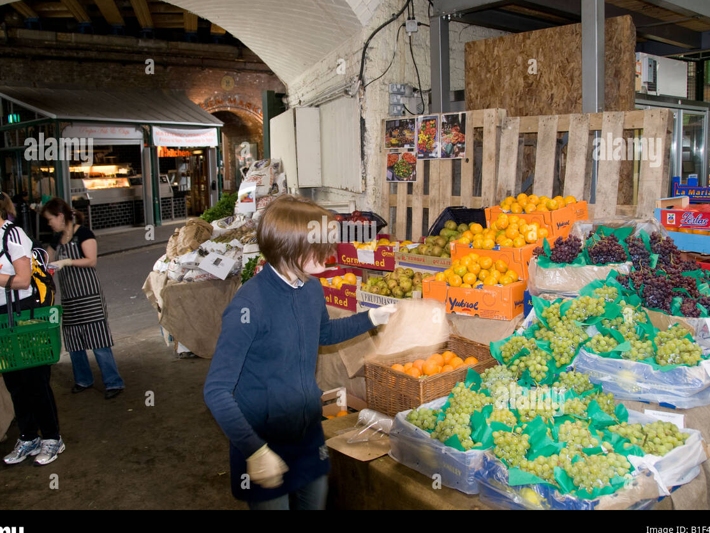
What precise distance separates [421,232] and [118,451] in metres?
3.49

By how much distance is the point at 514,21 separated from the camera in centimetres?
719

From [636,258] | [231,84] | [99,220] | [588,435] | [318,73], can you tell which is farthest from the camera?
[231,84]

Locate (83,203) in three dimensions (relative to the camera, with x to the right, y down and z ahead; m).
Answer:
(-7.06, -1.63, 15.32)

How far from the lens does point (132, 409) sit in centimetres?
522

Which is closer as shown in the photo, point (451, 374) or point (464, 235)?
point (451, 374)

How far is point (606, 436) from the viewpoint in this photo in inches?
101

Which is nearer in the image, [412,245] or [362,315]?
[362,315]

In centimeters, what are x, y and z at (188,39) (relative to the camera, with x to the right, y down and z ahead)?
(-545, -742, 1930)

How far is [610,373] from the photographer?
2950 mm

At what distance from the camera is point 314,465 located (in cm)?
220

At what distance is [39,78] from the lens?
16.9 m

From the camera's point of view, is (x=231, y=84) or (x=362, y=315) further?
(x=231, y=84)

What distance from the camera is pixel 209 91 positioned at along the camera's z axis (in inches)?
793

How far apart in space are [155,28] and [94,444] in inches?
685

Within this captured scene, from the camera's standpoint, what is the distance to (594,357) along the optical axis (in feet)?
9.78

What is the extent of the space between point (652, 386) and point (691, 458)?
17.0 inches

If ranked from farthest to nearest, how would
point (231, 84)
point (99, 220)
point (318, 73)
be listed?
1. point (231, 84)
2. point (99, 220)
3. point (318, 73)

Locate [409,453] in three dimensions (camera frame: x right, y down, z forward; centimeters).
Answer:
(26, 89, 286)

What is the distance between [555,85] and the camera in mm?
5724

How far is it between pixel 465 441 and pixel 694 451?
2.99 ft

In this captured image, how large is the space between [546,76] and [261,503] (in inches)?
199
